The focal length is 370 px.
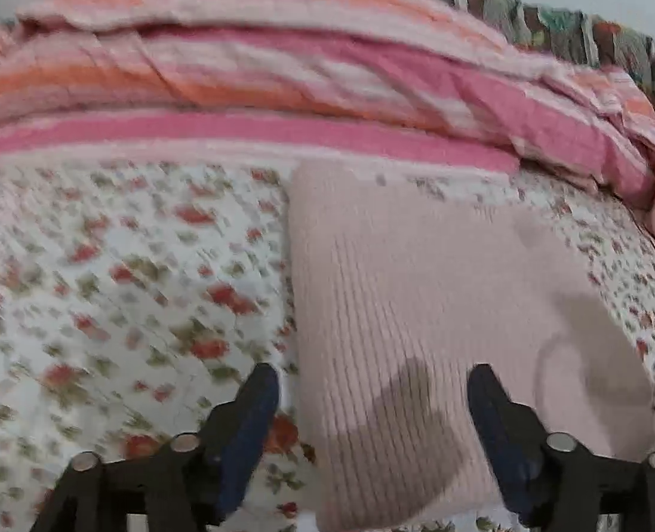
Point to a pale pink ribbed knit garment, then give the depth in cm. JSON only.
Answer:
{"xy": [438, 310], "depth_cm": 18.7}

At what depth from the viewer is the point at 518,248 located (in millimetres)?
246

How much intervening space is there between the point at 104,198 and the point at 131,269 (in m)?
0.12

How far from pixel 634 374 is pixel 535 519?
0.16 meters

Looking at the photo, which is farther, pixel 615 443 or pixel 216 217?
pixel 216 217

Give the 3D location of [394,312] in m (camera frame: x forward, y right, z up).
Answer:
(0.184, 0.034, -0.024)

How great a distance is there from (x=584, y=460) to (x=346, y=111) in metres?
0.45

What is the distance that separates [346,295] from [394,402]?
6.7 centimetres

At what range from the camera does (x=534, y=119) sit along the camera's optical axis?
0.42m

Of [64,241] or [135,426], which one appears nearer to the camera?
[135,426]

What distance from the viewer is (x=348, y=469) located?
122mm

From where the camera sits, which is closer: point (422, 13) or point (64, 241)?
point (64, 241)

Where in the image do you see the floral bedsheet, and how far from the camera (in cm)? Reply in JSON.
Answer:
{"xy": [79, 292], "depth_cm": 21.5}

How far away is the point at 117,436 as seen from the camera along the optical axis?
149 millimetres

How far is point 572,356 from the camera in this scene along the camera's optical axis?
164mm

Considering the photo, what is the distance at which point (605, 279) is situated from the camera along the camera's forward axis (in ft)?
1.02

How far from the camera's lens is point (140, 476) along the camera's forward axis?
0.07 meters

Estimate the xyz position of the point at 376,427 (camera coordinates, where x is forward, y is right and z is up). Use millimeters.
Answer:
(135, 18, -64)

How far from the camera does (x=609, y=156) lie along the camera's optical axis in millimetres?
443
